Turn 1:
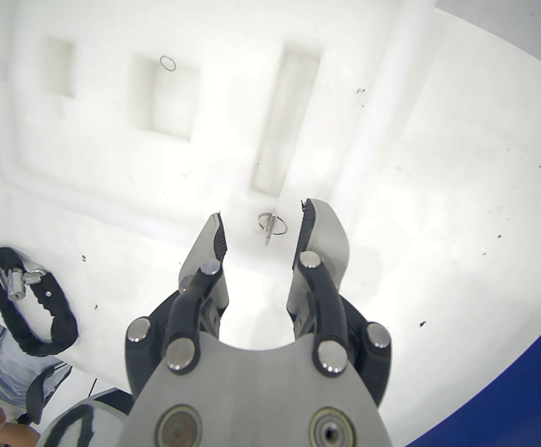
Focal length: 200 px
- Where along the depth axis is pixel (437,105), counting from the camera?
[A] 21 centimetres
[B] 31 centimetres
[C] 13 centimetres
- C
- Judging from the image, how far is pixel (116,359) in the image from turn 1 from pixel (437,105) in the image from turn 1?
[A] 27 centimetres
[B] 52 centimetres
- B
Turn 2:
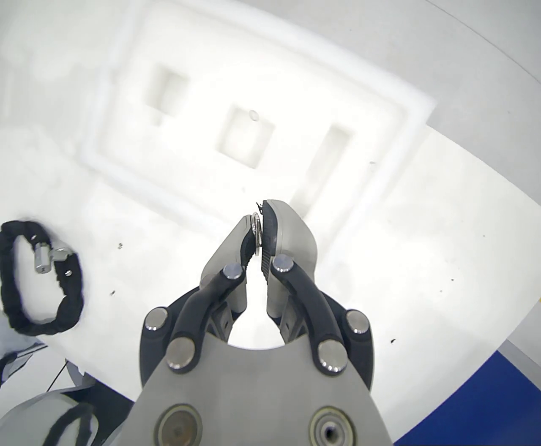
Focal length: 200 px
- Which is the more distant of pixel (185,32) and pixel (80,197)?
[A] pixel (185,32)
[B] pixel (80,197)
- B
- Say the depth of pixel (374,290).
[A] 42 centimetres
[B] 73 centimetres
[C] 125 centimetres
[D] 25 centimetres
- D
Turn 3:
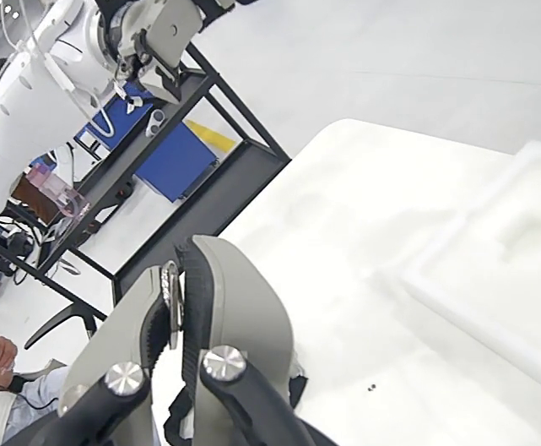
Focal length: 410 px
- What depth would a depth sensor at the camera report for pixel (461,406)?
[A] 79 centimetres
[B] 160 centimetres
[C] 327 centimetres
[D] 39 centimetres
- D
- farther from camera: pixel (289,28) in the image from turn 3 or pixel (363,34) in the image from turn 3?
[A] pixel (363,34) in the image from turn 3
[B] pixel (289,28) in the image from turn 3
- B
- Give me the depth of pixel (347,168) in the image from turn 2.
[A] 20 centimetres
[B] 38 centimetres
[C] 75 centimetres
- A
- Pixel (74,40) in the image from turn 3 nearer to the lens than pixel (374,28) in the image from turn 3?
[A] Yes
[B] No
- A
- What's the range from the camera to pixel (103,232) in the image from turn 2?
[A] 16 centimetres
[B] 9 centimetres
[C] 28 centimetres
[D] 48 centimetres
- C
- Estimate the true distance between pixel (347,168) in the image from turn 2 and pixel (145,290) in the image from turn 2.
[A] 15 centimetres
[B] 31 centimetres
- B
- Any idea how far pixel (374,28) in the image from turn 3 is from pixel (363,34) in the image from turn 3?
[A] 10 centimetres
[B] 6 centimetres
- B
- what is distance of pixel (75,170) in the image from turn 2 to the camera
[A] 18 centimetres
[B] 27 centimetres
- B
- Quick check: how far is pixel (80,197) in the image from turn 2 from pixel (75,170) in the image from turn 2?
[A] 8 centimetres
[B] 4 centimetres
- B
